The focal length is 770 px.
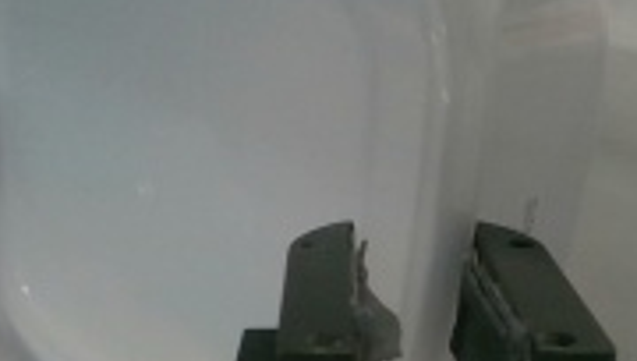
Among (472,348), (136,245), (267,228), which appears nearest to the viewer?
(472,348)

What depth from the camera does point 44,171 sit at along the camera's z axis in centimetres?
18.1

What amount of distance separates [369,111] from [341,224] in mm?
16

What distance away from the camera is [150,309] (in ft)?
0.557

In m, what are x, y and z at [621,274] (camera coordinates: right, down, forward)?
(0.070, 0.022, 0.173)

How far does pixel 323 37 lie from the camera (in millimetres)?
108

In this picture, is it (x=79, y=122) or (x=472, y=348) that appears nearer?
(x=472, y=348)

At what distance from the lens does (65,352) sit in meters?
0.185

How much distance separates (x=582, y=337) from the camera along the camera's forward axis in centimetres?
7.3

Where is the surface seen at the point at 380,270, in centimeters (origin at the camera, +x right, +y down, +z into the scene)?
(0.8, 1.2, 10.4)

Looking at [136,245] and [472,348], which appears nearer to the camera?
[472,348]

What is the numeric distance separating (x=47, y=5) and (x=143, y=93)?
33 mm

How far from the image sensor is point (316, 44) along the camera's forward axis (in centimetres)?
11.0

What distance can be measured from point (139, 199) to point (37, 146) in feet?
0.105

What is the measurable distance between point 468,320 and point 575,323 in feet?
0.055

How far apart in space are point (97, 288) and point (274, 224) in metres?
0.067

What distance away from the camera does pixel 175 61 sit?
14.5 centimetres

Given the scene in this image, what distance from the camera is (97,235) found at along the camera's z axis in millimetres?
176

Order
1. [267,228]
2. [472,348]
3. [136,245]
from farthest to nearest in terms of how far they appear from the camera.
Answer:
[136,245], [267,228], [472,348]

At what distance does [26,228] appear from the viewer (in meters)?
0.189

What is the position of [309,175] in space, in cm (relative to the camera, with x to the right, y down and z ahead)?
(-0.1, -0.1, 11.9)

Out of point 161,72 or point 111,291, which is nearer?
point 161,72

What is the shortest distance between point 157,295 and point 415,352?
3.24 inches
